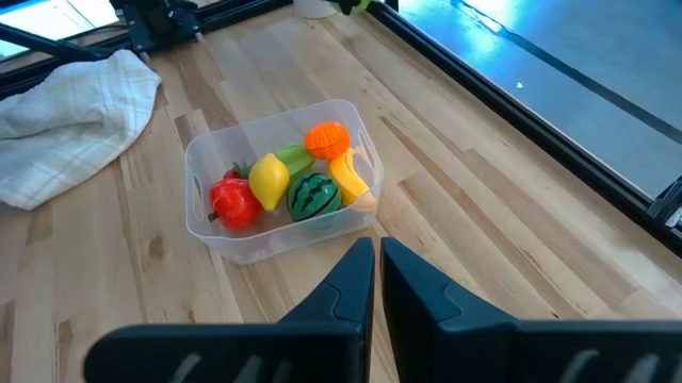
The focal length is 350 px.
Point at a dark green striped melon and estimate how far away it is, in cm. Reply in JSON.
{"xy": [313, 198], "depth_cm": 36.5}
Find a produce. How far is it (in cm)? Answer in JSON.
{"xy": [269, 176], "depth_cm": 37.2}
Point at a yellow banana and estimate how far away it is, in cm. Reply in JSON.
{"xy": [354, 187], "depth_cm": 38.6}
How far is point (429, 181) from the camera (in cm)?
42.9
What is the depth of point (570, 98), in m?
2.00
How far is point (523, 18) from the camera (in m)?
2.55
